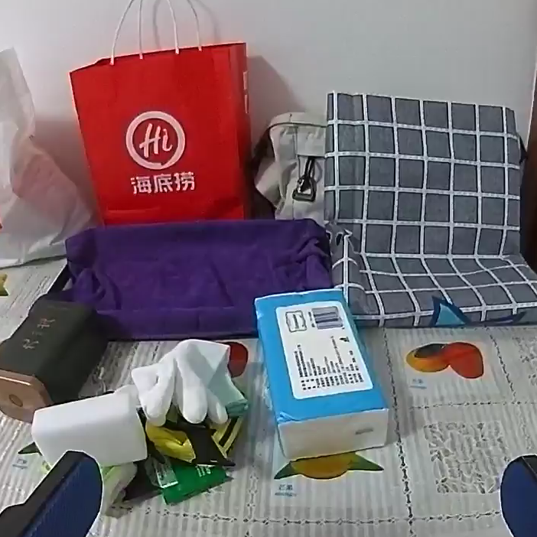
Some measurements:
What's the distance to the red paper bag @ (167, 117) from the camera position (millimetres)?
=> Somewhere near 570 mm.
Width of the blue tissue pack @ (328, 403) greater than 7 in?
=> no
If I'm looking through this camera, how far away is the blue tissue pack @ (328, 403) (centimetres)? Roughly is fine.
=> It's roughly 36 cm from the lens.
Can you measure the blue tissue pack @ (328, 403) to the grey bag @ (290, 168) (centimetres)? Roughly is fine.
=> They're about 40 cm apart.
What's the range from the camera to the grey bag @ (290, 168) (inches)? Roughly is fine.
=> The depth is 25 in.
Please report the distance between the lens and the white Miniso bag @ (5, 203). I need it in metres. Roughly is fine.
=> It's about 0.54 m away.
